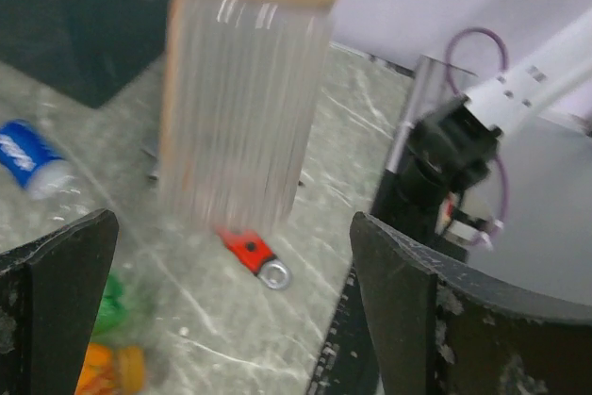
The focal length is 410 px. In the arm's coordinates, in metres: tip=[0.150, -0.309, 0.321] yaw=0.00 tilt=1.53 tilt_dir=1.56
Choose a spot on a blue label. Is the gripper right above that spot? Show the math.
Blue label: pixel (24, 152)
Where the gripper would land: (205, 377)
Offset right in the picture: about -0.215 m
Offset up in the picture: about 0.206 m
Picture right, in the arm's axes = (cos(yaw), sin(yaw)) = (cos(0.00), sin(0.00)) = (1.000, 0.000)
Picture up, in the arm's axes = (-sin(yaw), cos(yaw)) = (0.000, 1.000)
Move = offset right * picture right + offset up * picture up = -0.215 * (1.000, 0.000) + 0.206 * (0.000, 1.000) = (-0.215, 0.206) m
Target = tip + move = (0.150, -0.309) + (-0.215, 0.206) = (-0.065, -0.103) m
Distance to move = sqrt((-0.215)^2 + 0.206^2) = 0.298 m
Lined up (within 0.02 m)? 0.298 >= 0.02, so no
